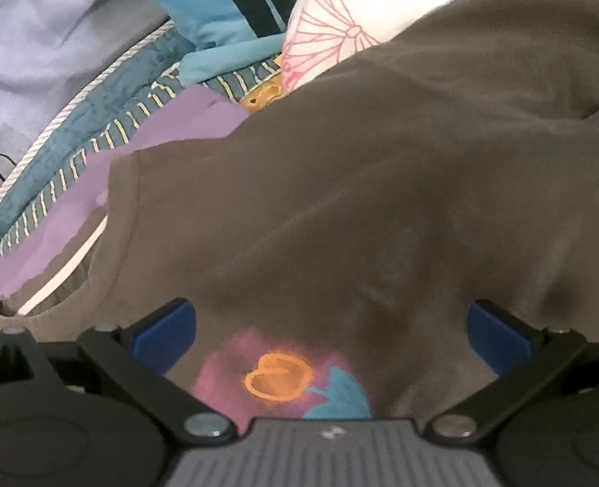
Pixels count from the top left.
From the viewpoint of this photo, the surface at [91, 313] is 218 millimetres away.
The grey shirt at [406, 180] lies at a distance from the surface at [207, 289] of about 107 millimetres.
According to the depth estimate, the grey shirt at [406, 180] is 183 millimetres from the camera.
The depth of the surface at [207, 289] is 200 millimetres.
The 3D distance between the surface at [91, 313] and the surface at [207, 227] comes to 89 millimetres.
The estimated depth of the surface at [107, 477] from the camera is 49 millimetres.
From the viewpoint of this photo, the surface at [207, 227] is 212 millimetres away.
